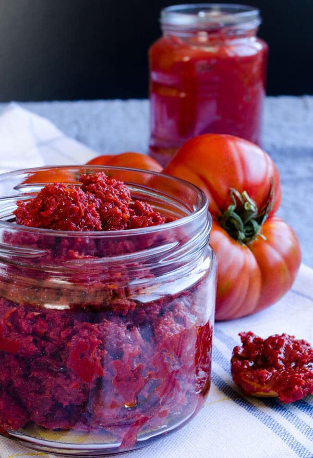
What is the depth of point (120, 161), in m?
0.884
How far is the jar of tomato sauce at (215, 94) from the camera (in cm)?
101.8
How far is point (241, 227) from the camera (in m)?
0.822
